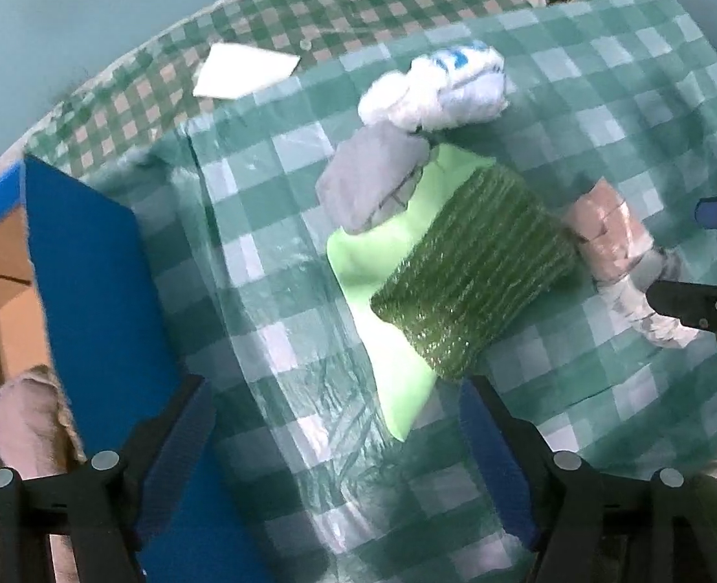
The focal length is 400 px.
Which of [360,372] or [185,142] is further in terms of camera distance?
[185,142]

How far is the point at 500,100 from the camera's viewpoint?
0.205m

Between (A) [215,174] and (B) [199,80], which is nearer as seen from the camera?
(A) [215,174]

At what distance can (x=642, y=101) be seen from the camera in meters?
0.235

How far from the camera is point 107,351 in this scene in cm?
16.5

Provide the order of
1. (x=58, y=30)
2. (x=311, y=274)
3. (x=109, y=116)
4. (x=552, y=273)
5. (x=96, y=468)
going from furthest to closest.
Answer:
(x=109, y=116) → (x=58, y=30) → (x=311, y=274) → (x=552, y=273) → (x=96, y=468)

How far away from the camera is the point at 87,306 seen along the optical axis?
0.163 metres

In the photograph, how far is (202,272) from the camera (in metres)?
0.241

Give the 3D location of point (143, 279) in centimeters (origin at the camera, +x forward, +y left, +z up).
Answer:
(23.4, 14.1, 0.7)

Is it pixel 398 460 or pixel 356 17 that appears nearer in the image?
pixel 398 460

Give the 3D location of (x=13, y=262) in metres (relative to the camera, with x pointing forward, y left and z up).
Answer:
(0.214, 0.259, 0.018)

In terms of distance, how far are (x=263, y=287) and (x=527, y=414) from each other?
7.07 inches

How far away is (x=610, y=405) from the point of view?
0.212 metres

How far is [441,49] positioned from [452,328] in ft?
0.668

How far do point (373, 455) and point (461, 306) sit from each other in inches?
3.95

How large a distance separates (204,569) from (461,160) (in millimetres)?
278

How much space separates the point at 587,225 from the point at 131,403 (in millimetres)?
254

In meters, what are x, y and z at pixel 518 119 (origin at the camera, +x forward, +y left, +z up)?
(0.241, -0.112, 0.117)

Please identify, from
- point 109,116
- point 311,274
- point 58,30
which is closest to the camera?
point 311,274

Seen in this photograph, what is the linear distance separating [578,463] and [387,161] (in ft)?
0.570

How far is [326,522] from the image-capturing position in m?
0.215

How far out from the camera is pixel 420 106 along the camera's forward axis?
213 millimetres

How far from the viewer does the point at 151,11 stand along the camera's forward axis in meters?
0.546
